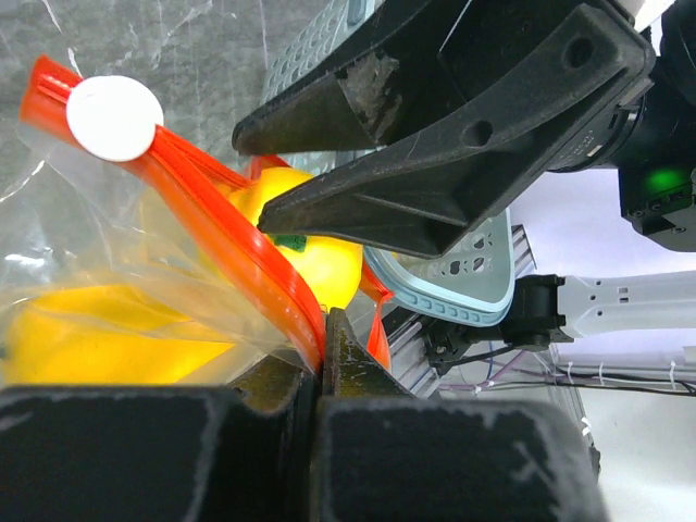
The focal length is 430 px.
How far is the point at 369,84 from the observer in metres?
0.163

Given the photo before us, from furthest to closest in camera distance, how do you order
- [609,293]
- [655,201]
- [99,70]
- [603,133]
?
[609,293] > [99,70] > [655,201] > [603,133]

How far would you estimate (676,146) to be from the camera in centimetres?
20.2

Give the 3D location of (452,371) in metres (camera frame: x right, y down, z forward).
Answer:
(0.144, 0.146, 0.578)

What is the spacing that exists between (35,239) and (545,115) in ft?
0.977

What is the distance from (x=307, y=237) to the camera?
166 mm

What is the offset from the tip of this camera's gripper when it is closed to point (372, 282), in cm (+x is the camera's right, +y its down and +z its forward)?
(1.3, -0.9, 8.9)

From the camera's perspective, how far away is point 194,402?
0.033 m

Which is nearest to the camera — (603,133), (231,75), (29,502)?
(29,502)

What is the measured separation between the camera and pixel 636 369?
2.429 feet

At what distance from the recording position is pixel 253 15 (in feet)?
1.390

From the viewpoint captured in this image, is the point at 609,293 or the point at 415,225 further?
the point at 609,293

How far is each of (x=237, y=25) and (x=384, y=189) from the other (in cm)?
34.8

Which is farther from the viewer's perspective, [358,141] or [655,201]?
[655,201]

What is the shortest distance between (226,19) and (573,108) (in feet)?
1.249

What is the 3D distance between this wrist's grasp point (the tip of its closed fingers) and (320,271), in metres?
0.026

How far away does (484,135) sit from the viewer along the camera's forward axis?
130 millimetres

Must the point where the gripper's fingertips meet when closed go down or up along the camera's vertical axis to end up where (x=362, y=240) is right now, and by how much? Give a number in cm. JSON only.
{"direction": "up", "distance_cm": 2.8}

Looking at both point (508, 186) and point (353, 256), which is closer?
point (508, 186)

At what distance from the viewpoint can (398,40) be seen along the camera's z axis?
15.2 centimetres

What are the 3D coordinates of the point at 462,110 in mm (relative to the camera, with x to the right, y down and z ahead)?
(35, -47, 129)

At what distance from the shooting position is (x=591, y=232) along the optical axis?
73.3 cm

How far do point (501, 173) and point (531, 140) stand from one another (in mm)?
16

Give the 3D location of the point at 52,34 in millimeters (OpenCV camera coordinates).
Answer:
(-206, -160, 294)

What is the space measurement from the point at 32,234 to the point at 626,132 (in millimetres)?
337

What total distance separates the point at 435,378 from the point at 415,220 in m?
0.412

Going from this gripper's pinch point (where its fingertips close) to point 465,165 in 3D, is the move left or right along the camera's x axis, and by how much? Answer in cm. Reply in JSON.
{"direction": "right", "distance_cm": 4.2}
